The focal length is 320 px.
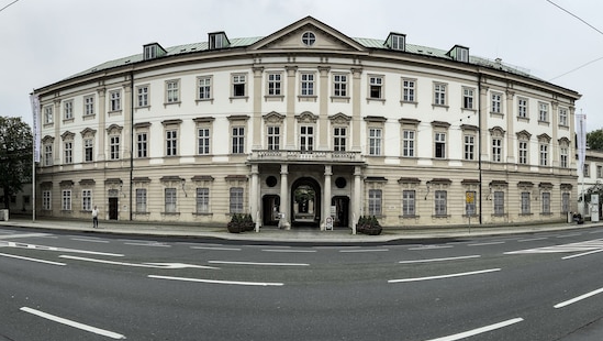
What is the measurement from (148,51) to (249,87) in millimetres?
13351

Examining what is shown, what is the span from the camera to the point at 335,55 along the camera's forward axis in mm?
26910

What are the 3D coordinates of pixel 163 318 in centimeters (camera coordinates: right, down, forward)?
(-235, 251, 545)

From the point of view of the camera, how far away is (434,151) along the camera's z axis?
28.3m

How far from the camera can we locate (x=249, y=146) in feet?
87.6

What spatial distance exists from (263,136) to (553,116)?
101 ft

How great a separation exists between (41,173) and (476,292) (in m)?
43.4

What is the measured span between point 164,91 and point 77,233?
1366 centimetres

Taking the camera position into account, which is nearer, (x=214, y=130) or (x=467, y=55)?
(x=214, y=130)

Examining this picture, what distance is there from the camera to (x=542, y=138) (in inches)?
1303

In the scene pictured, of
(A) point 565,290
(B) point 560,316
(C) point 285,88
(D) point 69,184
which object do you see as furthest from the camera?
(D) point 69,184

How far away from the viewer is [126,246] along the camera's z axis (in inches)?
597

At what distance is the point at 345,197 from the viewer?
87.9 ft

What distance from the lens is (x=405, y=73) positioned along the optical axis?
2814 cm

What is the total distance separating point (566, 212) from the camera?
3451 cm

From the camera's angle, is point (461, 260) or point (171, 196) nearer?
point (461, 260)

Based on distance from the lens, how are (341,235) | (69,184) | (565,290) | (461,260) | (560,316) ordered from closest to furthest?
1. (560,316)
2. (565,290)
3. (461,260)
4. (341,235)
5. (69,184)

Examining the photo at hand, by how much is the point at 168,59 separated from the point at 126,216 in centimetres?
1451

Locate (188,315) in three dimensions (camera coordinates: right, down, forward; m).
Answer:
(-1.98, 2.52, 5.61)

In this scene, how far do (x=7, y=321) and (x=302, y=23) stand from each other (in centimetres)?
2645

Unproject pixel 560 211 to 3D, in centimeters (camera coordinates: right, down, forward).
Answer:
(2722, 434, 3407)

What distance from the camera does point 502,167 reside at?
30524 mm
